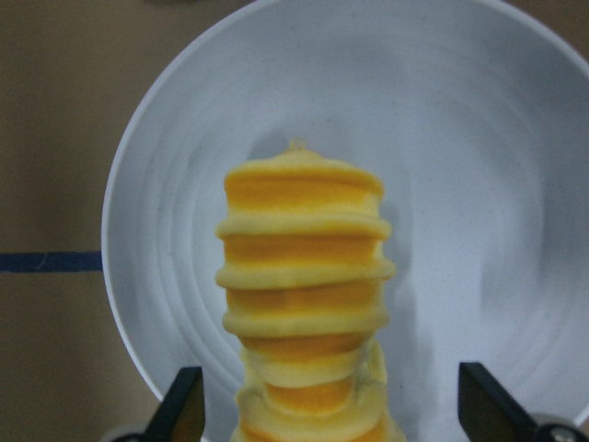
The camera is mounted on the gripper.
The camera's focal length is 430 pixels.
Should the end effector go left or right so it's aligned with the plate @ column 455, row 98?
right
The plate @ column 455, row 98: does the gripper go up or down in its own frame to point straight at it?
up
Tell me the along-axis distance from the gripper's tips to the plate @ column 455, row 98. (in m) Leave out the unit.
0.013
